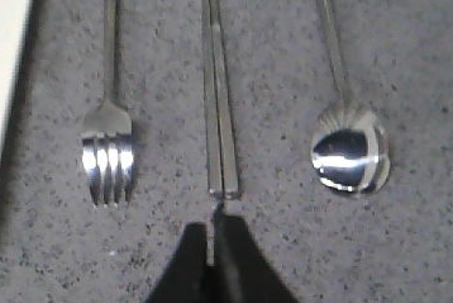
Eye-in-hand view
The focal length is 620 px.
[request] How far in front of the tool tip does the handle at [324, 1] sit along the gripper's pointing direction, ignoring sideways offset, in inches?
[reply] 10.3 inches
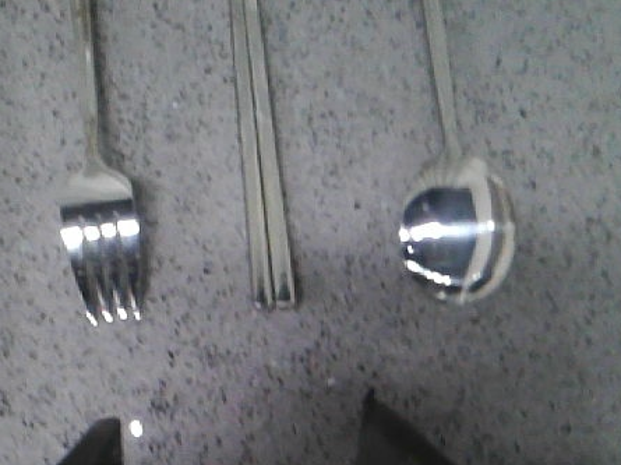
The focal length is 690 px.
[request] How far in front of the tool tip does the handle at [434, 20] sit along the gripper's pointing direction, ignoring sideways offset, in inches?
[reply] 6.6 inches
